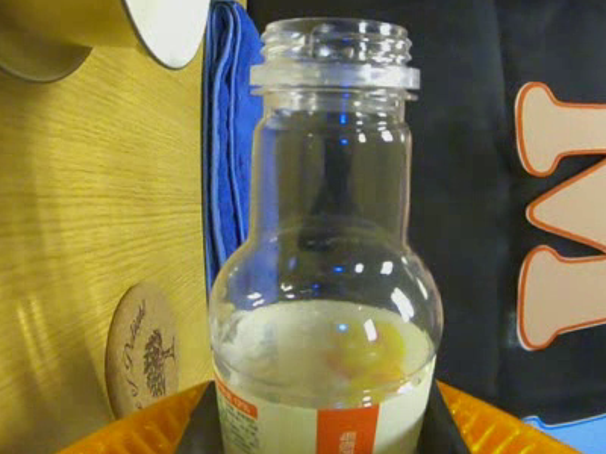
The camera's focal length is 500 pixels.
In the actual world, the spot at <217, 174> is how far from the spot at <267, 363>?
A) 27.6 cm
B) 57.2 cm
C) 13.3 cm
D) 118.8 cm
Answer:
A) 27.6 cm
Tell me how far into the scene the spot at <349, 253> sits, measured from the camera.
A) 4.1 cm
B) 6.6 cm
C) 10.7 cm
Answer:
C) 10.7 cm
How far apart, point to point, are the spot at <387, 359> and the spot at <318, 429>?
A) 0.5 cm
B) 0.9 cm
C) 1.5 cm
D) 2.5 cm
Answer:
D) 2.5 cm
